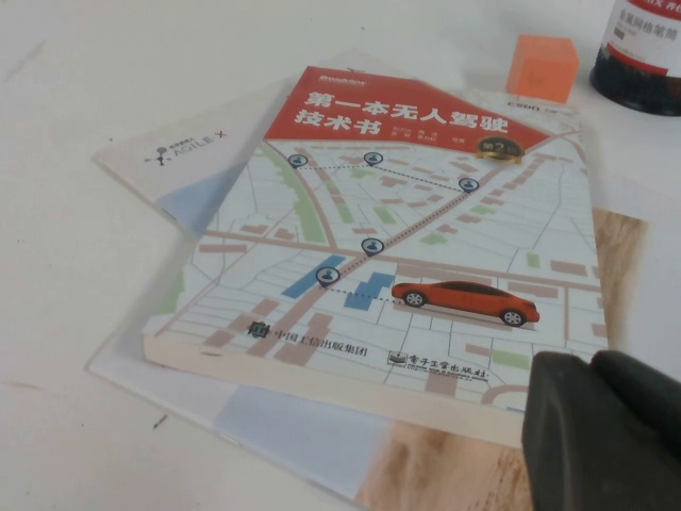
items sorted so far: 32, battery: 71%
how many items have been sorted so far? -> 32 items
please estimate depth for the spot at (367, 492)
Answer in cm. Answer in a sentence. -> The depth is 23.0 centimetres.
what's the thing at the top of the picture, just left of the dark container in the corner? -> a small orange block
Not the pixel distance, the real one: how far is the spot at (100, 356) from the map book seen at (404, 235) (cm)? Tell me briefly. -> 15.0 centimetres or so.
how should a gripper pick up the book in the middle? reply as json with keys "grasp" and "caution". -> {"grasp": "pinch it across its thickness at one edge", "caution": "avoid dragging the papers underneath along with it"}
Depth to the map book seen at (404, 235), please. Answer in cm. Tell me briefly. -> Approximately 31.9 centimetres.
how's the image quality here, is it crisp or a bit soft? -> it's a bit soft and slightly washed out, but the larger print is still readable.
